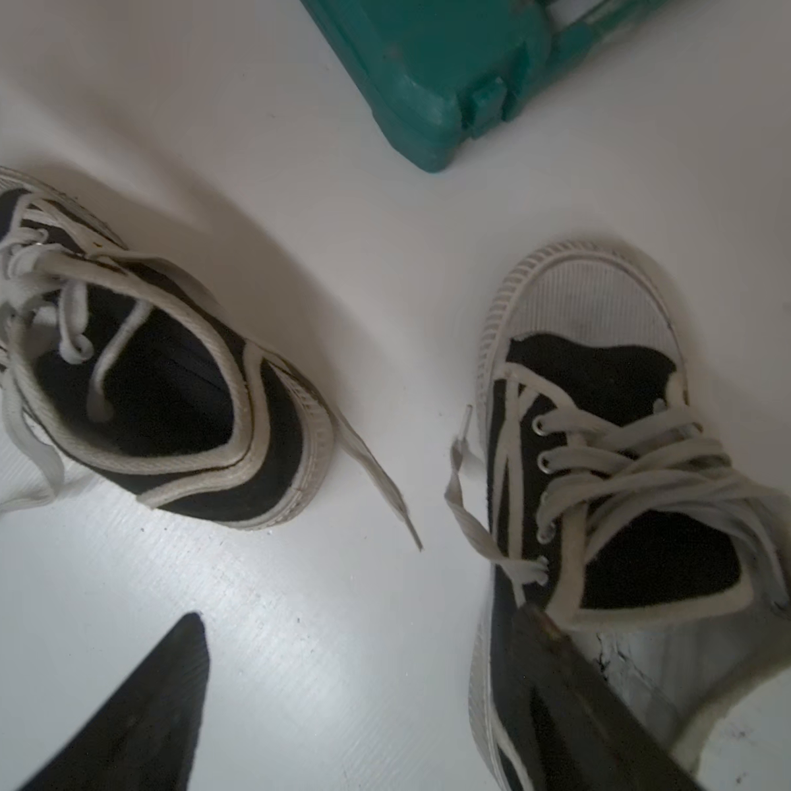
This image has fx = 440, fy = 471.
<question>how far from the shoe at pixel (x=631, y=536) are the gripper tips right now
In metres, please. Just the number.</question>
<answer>0.124</answer>
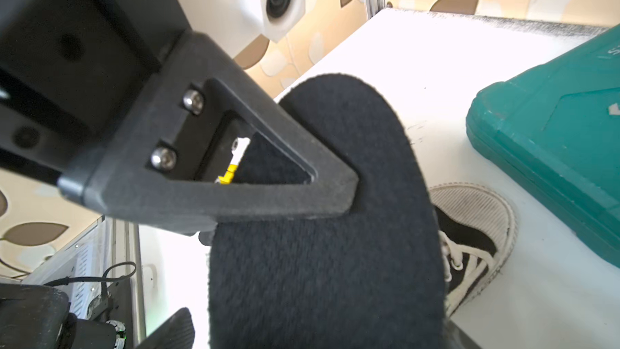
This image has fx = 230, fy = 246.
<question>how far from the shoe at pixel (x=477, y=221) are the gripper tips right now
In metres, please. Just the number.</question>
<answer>0.190</answer>
